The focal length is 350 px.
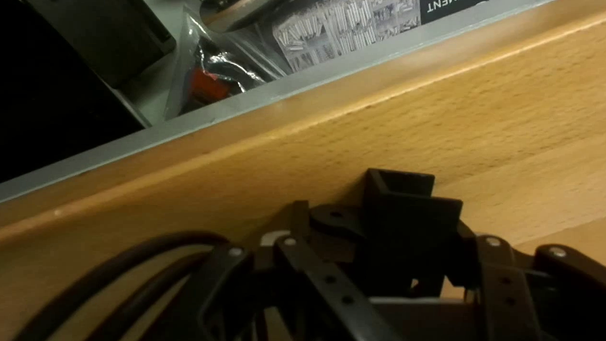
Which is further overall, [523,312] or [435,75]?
[435,75]

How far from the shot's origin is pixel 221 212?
167mm

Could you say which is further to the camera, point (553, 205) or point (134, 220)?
point (553, 205)

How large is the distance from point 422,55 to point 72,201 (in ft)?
0.58

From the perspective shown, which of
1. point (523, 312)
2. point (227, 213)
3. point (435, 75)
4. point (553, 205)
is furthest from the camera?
point (553, 205)

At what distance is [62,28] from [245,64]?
11.2cm

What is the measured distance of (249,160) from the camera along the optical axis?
15.4cm

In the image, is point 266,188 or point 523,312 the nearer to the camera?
point 523,312

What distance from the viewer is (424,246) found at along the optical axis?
139 millimetres

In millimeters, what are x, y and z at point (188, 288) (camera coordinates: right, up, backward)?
(-32, -33, -98)

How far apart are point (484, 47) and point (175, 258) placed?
17.4 centimetres

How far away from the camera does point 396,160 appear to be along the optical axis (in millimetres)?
162

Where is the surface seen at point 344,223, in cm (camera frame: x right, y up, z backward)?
(1.8, -2.3, -15.3)

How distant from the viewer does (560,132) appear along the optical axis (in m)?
0.16

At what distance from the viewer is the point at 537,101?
15.4 centimetres

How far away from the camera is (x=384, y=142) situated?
15.7cm

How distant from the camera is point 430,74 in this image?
5.77 inches

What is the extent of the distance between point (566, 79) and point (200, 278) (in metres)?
0.17

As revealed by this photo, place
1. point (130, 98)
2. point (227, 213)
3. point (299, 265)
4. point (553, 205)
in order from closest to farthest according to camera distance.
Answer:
point (299, 265)
point (227, 213)
point (553, 205)
point (130, 98)

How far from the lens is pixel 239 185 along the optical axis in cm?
16.1

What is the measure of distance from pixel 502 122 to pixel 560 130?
3.1cm

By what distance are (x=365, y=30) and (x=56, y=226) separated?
21.6 cm

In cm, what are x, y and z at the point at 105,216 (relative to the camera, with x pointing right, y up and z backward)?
(-9.1, -2.1, -16.2)
